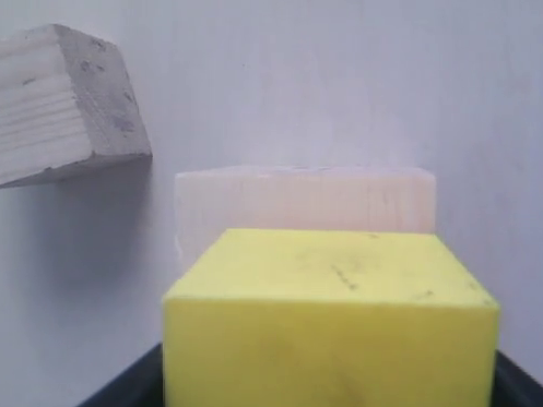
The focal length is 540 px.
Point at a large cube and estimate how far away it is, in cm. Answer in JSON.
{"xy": [305, 202], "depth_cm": 15.7}
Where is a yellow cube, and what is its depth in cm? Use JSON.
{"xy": [329, 383], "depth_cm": 8.9}
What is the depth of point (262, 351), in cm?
8.9
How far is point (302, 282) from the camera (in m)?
0.098
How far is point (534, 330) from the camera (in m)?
0.236
